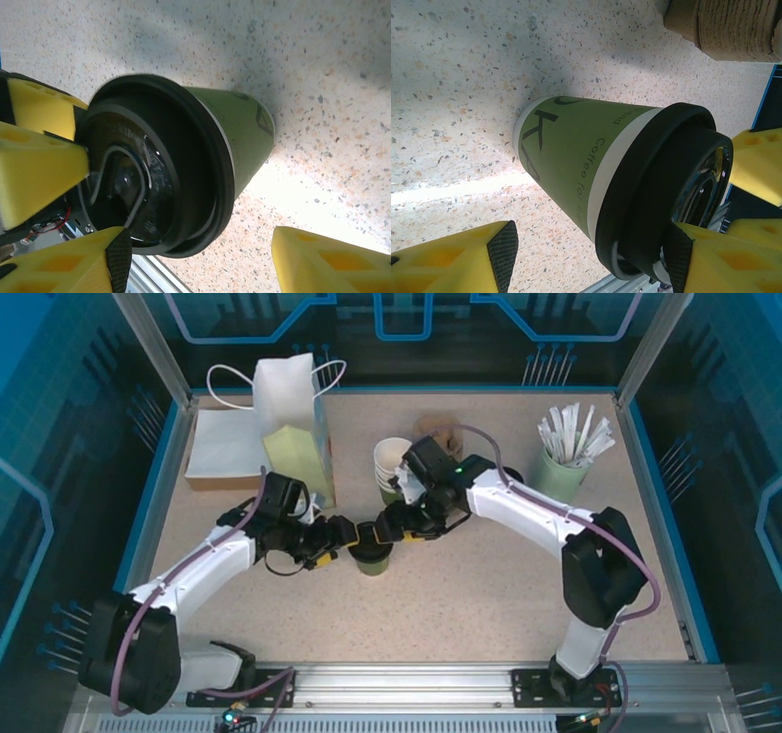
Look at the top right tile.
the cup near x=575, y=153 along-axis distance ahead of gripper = 0.031 m
